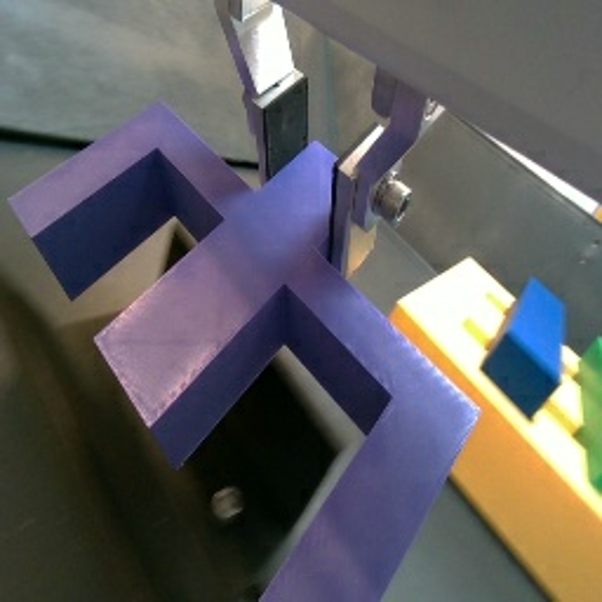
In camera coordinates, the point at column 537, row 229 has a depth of 46.0 cm.
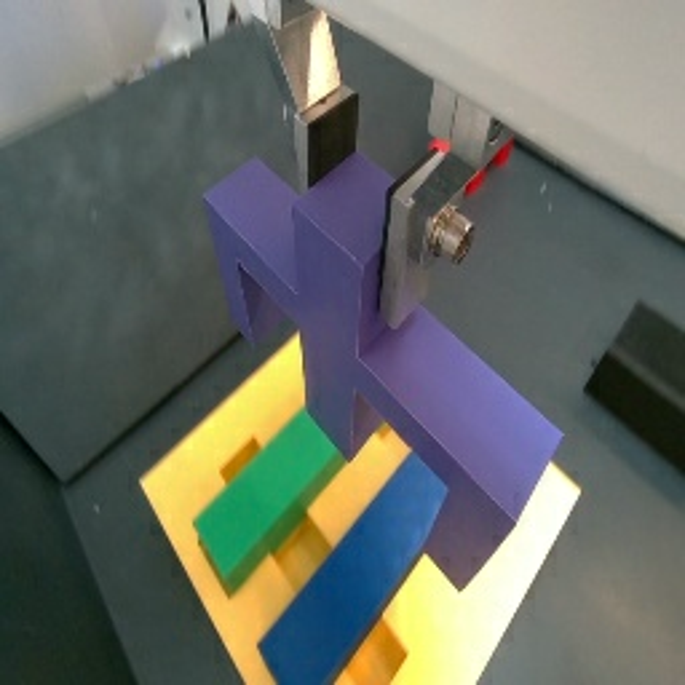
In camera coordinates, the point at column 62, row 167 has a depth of 35.7 cm.
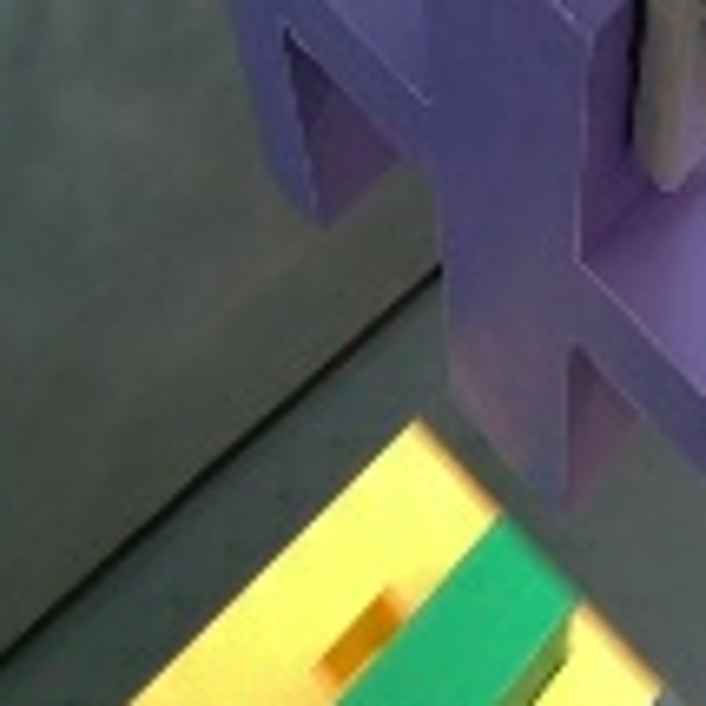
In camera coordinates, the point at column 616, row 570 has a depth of 45.1 cm.
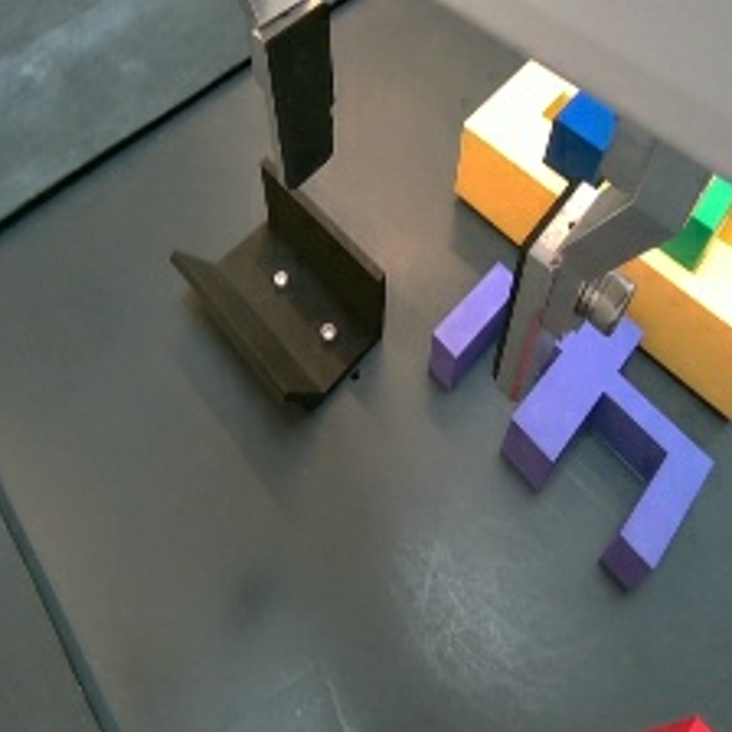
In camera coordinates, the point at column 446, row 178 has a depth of 42.7 cm.
